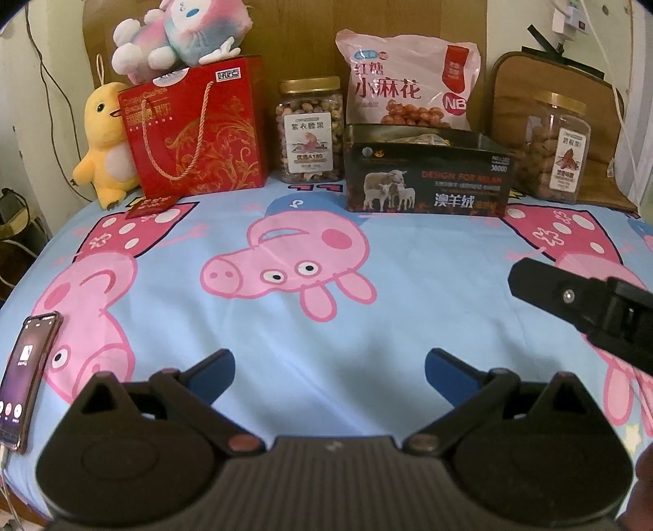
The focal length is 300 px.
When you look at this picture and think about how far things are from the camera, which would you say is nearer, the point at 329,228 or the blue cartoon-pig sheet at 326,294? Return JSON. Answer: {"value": "blue cartoon-pig sheet at 326,294"}
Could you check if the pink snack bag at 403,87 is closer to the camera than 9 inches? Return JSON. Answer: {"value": false}
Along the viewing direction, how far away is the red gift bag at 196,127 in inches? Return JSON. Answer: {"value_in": 13.7}
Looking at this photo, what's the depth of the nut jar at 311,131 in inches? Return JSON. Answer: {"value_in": 14.6}
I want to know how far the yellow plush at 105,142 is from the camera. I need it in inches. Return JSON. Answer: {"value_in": 13.7}
